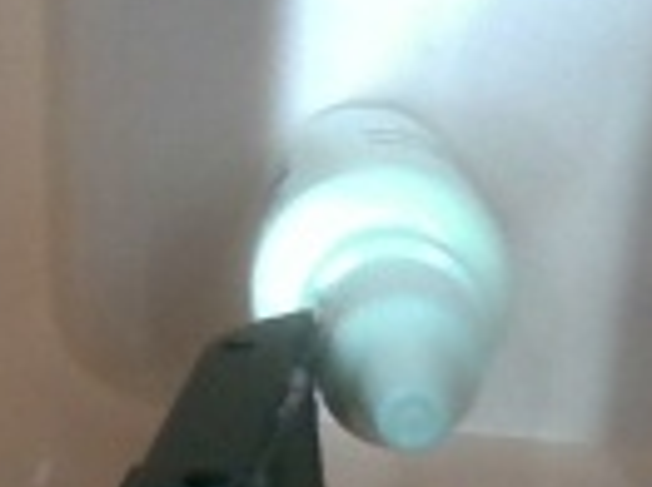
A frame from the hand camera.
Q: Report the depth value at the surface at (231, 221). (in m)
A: Roughly 0.176 m from the viewpoint.
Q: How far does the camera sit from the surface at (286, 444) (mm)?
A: 85 mm.
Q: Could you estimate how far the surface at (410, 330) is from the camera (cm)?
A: Approximately 9.9 cm.
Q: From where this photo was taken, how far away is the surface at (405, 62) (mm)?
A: I'd say 167 mm.
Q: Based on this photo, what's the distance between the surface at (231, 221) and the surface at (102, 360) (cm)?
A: Estimated: 3.3 cm.
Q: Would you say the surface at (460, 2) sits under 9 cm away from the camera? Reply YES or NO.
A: NO
